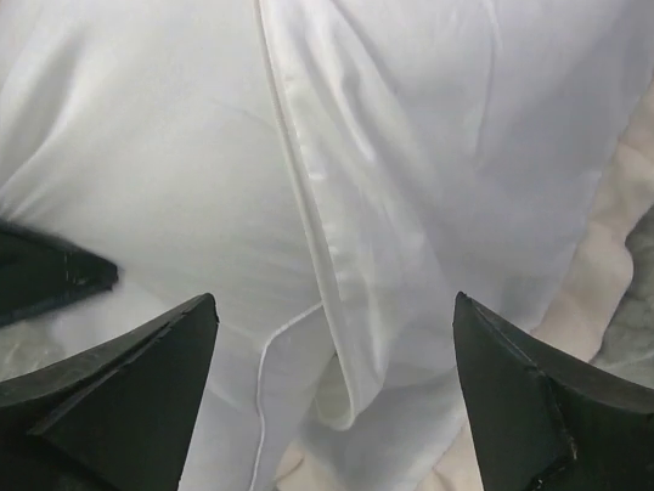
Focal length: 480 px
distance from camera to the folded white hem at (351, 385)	0.213 m.
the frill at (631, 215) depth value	0.278 m.
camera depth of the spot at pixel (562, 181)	0.227 m.
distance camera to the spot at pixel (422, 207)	0.191 m.
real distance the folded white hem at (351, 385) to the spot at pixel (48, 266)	0.135 m.
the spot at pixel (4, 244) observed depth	0.188 m.
